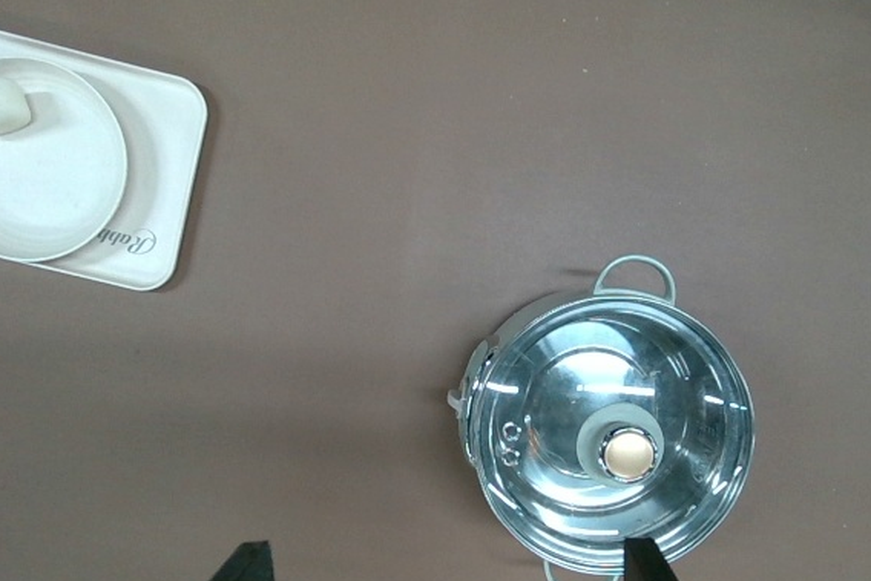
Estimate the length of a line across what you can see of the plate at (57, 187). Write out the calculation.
Actual size ~ 18.8 cm
Edge pixels: (61, 68), (61, 256)
Size in the image = 256 - 68 = 188 px
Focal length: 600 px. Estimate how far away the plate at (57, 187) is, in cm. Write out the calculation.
Distance = focal length * actual size / size in the image = 600 * 18.8 / 188 = 60.0 cm
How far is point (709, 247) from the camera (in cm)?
63.0
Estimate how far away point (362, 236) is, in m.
0.618
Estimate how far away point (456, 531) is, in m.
0.642
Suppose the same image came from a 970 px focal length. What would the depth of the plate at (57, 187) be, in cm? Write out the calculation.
Distance = focal length * actual size / size in the image = 970 * 18.8 / 188 = 97.0 cm
